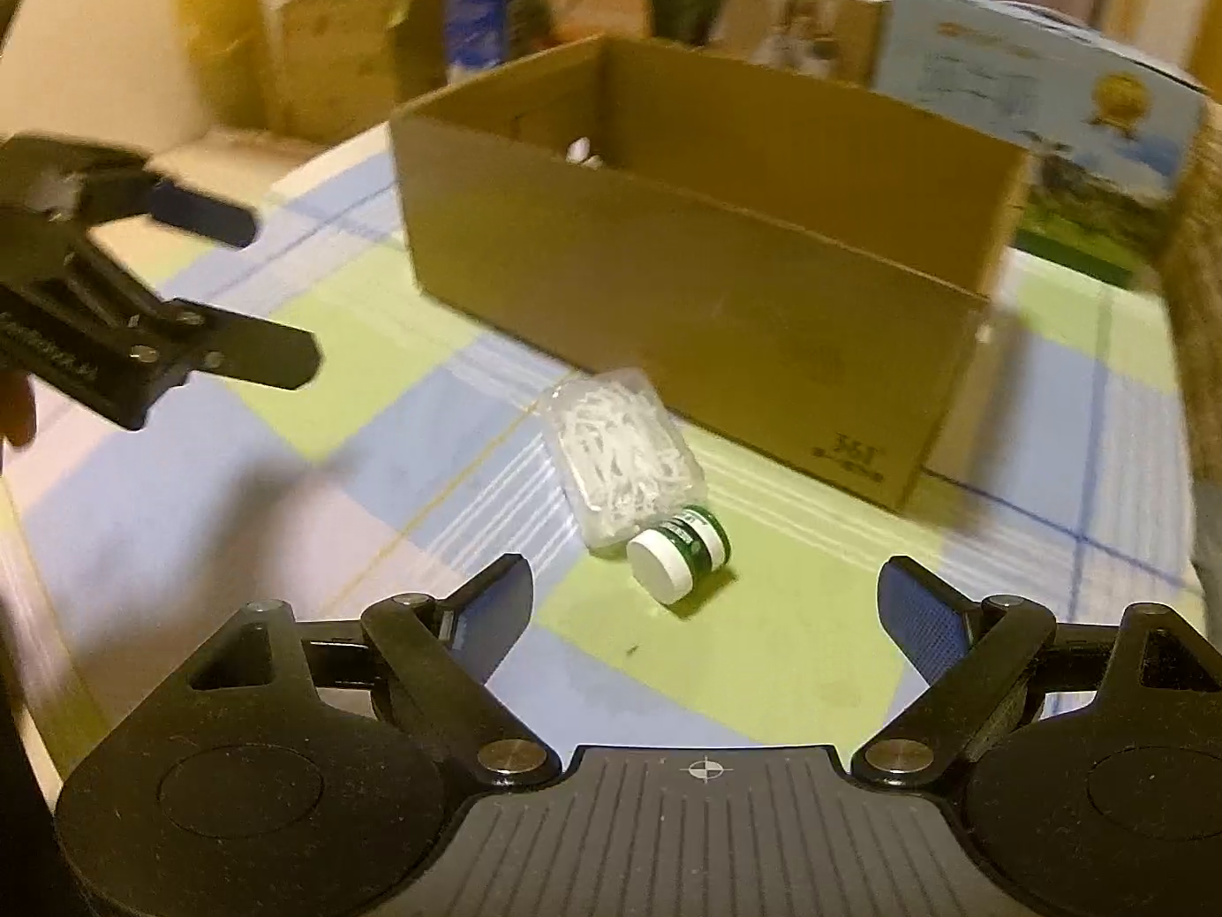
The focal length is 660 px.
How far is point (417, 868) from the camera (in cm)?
4.0
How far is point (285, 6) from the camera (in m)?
1.05
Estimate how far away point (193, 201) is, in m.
0.20
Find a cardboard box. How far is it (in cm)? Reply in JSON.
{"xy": [782, 244], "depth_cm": 25.2}
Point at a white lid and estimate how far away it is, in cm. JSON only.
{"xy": [660, 567], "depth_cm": 25.6}
